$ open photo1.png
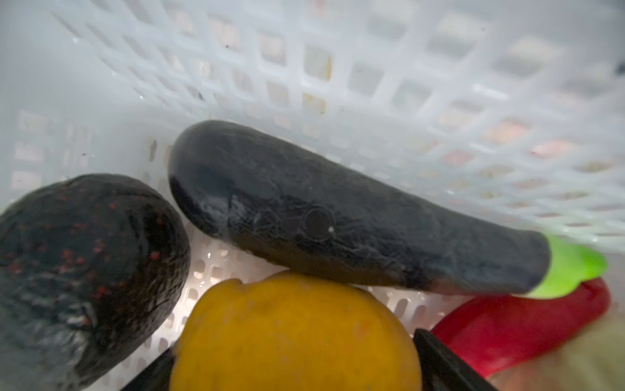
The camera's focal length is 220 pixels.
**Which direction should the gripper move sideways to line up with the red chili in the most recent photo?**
right

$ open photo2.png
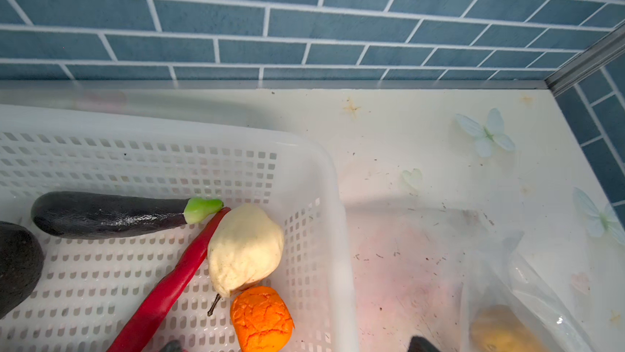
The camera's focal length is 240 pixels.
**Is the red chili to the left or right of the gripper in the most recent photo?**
left

